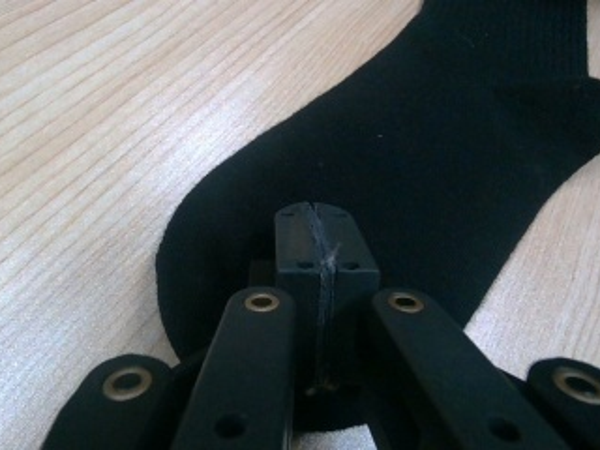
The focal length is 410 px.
Estimate how far from the lens the spot at pixel (265, 306) is. I need it in cm. Roughly is fine. Use a full sentence. The distance from the camera to the spot at pixel (265, 306) is 7 cm.
Find the distance between the spot at pixel (222, 160) and the spot at pixel (417, 87). I need it in cm. Roughly is fine. Use a full sentence. A straight line from the spot at pixel (222, 160) to the spot at pixel (417, 87) would be 8 cm long.
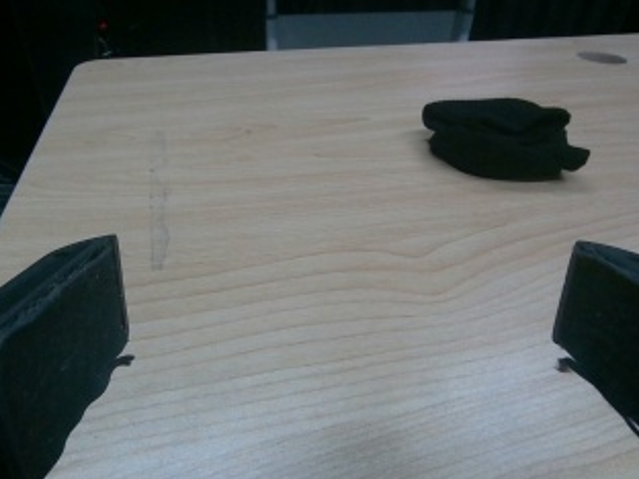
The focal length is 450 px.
Estimate how far from the lens the spot at pixel (148, 404) is. I need it in cm. Roughly is fine. Use a full sentence. The distance from the camera to the spot at pixel (148, 404) is 15 cm.
Find the distance between the spot at pixel (257, 91) and the spot at pixel (244, 408). I need it in cm. Roughly is fine. Use a full sentence. A straight line from the spot at pixel (257, 91) to the spot at pixel (244, 408) would be 30 cm long.
